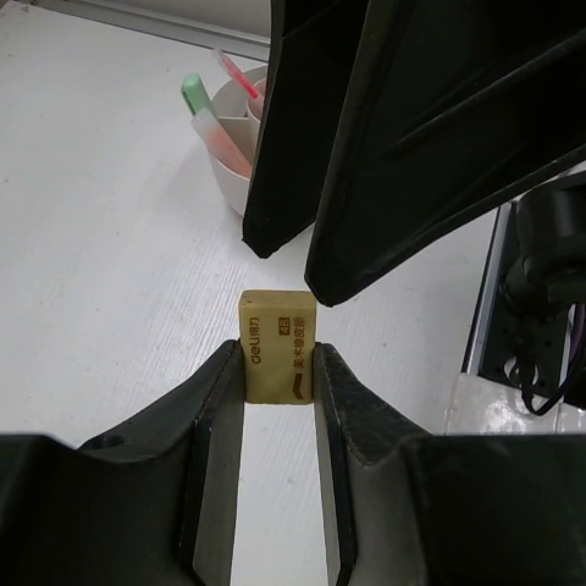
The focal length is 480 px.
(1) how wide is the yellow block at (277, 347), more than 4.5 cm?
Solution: No
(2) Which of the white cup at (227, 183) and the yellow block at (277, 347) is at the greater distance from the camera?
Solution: The white cup.
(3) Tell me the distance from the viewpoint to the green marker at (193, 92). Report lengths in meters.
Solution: It's 0.401 m away.
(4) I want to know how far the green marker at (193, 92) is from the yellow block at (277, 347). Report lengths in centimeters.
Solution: That's roughly 33.6 cm.
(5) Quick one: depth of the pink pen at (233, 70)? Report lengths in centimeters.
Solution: About 39.1 cm from the camera.
